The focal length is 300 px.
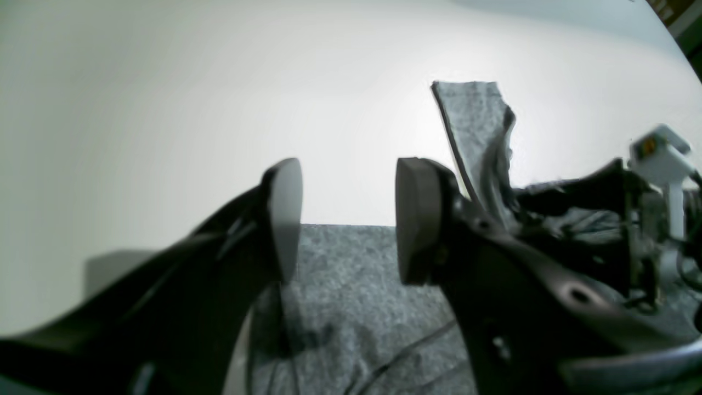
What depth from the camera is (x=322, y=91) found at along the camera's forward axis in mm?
322

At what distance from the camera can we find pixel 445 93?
0.364 meters

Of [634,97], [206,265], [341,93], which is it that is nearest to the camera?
[206,265]

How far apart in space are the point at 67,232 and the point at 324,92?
247 millimetres

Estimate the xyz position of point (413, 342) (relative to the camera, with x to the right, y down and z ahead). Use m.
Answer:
(0.044, 0.110, 0.231)

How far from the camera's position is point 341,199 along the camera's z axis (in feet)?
0.906

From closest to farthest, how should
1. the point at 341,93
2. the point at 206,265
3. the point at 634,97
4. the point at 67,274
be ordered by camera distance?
1. the point at 206,265
2. the point at 67,274
3. the point at 341,93
4. the point at 634,97

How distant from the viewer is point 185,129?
26.3 centimetres

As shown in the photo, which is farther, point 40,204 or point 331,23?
point 331,23

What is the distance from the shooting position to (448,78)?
0.380 metres

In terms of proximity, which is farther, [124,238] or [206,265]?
[124,238]

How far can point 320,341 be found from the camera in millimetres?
218

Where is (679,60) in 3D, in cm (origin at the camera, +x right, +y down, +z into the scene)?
(61.8, -26.9, 55.4)

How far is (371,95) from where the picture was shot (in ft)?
1.108

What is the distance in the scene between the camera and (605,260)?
0.218 m

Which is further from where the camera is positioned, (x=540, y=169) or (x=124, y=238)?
(x=540, y=169)

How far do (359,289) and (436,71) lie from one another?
0.964 ft

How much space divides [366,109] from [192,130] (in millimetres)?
173

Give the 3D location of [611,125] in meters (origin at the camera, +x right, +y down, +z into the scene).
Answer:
(0.363, -0.108, 0.421)

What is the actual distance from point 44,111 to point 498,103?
455 millimetres

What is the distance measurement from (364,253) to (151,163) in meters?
0.192

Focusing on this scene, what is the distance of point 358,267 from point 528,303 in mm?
195

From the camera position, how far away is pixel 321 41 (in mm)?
353
